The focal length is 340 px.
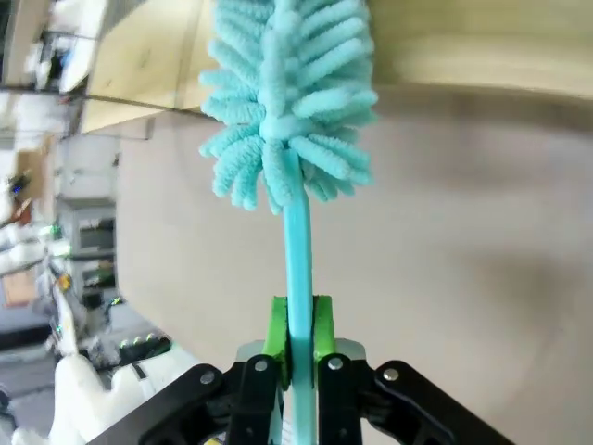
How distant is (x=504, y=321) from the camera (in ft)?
0.904

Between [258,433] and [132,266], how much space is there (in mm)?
816

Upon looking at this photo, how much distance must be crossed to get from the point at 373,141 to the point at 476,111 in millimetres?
119

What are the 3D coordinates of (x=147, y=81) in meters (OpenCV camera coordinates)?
(-0.190, -0.188, 0.370)

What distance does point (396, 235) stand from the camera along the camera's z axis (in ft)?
1.141

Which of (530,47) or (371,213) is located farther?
(371,213)

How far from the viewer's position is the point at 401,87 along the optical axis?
17.7 cm

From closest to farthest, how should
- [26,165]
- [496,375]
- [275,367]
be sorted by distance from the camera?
[275,367] → [496,375] → [26,165]

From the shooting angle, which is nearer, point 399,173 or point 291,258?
point 291,258

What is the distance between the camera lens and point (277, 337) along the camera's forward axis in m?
0.116

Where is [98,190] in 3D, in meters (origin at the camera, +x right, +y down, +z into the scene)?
(-2.035, -0.387, 3.023)

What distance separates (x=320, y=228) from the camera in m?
0.411

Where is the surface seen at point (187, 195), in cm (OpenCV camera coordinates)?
(-20.0, -6.1, 59.4)

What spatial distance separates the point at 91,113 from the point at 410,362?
0.665 m

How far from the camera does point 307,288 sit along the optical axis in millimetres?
119

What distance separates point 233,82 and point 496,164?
0.867 ft

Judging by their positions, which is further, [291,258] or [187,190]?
[187,190]

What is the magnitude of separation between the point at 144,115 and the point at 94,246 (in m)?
2.006

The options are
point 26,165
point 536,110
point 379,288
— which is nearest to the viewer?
point 536,110

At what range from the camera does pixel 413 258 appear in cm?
33.6

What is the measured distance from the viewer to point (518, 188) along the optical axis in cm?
26.2

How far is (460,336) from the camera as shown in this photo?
0.306 metres

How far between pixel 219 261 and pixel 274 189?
1.492 feet
